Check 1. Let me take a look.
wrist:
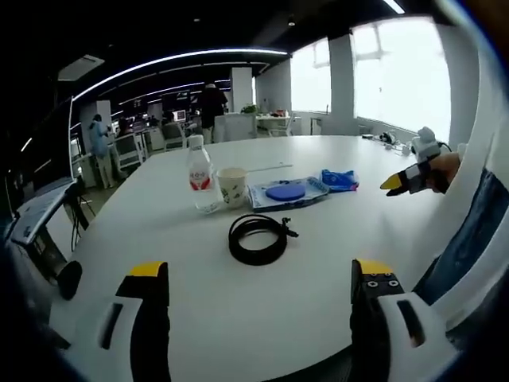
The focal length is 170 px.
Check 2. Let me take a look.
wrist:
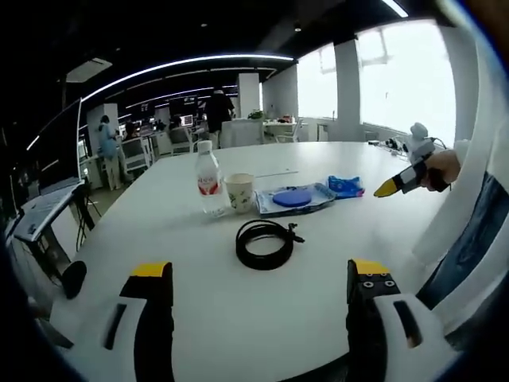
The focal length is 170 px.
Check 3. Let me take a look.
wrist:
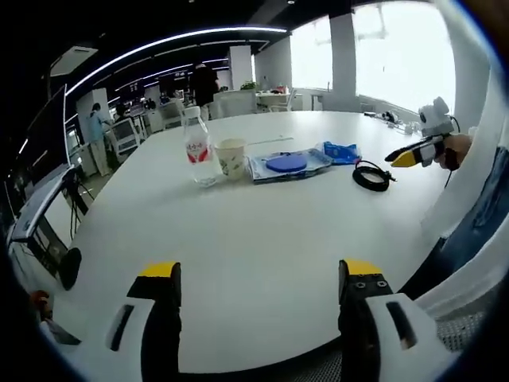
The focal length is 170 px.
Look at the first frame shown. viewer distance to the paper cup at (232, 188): 36.7 centimetres
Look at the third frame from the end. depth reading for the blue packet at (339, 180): 47.9 centimetres
